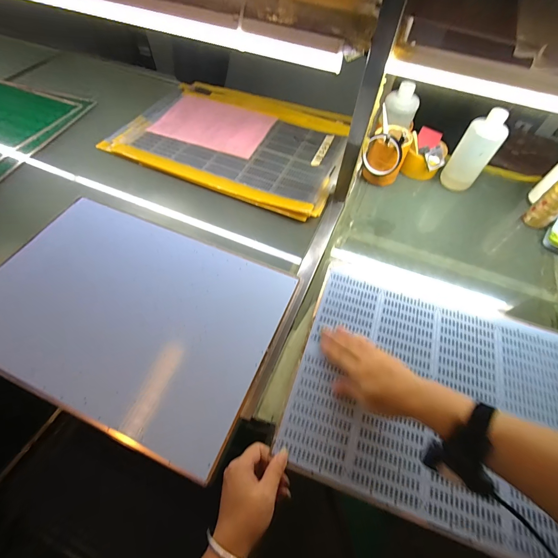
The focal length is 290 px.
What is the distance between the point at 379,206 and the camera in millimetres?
743

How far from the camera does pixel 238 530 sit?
1.019ft

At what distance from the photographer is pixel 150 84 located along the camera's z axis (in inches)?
35.35

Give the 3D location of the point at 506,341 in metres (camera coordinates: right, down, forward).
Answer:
(0.393, 0.107, 0.492)

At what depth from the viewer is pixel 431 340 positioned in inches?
19.14

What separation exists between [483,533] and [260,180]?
2.278ft

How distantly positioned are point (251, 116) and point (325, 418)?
0.778 meters

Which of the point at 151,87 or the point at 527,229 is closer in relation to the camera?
the point at 527,229

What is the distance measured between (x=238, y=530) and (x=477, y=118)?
2.630 ft

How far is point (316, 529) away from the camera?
47.5cm

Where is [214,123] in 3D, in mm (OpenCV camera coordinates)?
(-176, -427, 783)

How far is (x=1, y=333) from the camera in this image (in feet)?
1.453

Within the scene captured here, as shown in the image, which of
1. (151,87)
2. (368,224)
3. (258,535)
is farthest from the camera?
(151,87)

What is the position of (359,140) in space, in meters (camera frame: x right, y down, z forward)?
(0.147, -0.253, 0.523)

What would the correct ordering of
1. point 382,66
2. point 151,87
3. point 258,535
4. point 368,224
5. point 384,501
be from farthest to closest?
point 151,87 > point 368,224 > point 382,66 > point 384,501 > point 258,535

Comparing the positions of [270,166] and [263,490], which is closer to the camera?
[263,490]

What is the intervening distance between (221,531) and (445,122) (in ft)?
2.738

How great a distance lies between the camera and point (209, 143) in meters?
0.730

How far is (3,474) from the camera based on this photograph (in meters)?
0.744

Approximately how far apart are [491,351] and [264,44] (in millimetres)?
624

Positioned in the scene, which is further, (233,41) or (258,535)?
(233,41)

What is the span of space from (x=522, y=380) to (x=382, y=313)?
23.4cm

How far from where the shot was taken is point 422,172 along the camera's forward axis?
0.672m
